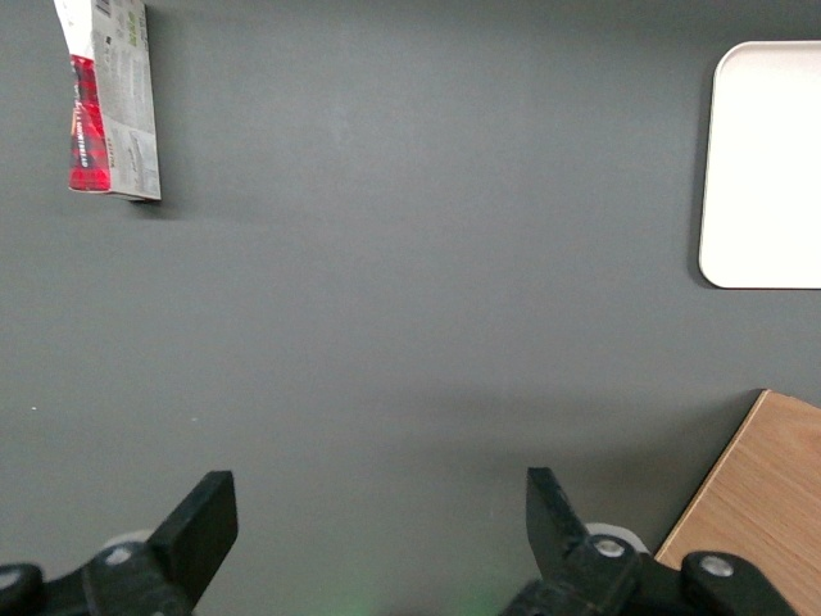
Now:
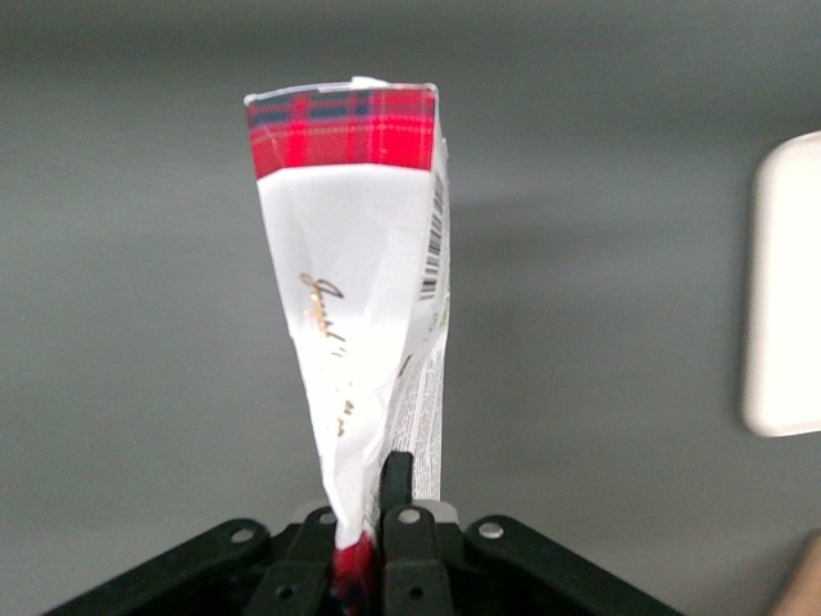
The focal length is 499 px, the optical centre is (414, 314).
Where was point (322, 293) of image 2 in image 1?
out of view
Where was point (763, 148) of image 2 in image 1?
[714, 55]
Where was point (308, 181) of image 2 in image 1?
out of view
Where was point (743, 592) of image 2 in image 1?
[698, 434]
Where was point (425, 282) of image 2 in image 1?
moved
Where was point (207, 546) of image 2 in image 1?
on the gripper
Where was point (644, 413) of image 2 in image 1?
[618, 254]
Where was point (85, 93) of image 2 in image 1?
out of view
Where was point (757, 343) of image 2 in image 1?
[710, 207]
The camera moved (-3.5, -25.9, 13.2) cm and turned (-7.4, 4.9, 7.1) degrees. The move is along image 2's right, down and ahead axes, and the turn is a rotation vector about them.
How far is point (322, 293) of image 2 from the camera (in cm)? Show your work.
In image 1: out of view, so can't triangulate
Estimated depth ≈ 9.7 cm
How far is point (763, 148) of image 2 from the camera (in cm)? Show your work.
In image 1: (714, 55)
Lens distortion: small
Corrected for the turn = (714, 55) rotated by (7.4, -4.9, -7.1) degrees = (642, -54)
Shift in y = -54 − 148 = -202 px
Pixels from centre = -54 − 314 = -368 px
Depth = (focal length × move down − pixels from centre × move ahead) ÷ shift = (499 × (-25.9) − (-368) × 13.2) ÷ (-202) = (-12924.1 − (-4857.6)) ÷ (-202) = -8066.5 ÷ (-202) = 39.9 cm
